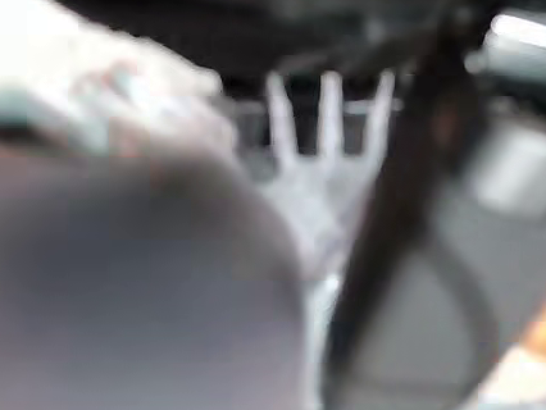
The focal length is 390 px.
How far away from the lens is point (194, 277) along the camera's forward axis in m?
0.075

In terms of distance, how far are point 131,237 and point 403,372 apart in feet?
0.199

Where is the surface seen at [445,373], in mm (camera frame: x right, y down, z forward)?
(35, 35, 77)

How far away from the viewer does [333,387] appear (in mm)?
94

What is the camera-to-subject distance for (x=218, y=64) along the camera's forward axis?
7.4cm

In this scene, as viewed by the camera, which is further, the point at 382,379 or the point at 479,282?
the point at 382,379

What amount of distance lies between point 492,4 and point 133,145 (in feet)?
0.190

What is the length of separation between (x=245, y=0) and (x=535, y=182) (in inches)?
1.76

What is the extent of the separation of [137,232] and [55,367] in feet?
0.083

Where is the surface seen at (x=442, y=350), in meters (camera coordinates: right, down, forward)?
(0.033, 0.029, 0.073)

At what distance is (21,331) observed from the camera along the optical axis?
56mm

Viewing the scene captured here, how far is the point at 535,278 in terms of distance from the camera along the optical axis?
0.186ft

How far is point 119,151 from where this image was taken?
0.217 feet

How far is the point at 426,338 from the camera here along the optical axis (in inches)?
2.85

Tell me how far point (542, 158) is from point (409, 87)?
0.023 metres

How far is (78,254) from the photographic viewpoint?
2.60 inches

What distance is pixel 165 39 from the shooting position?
66mm

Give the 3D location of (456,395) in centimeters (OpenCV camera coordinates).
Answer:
(3.9, 4.1, 7.9)

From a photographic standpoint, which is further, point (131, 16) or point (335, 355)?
point (335, 355)

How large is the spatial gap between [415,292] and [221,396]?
37 millimetres
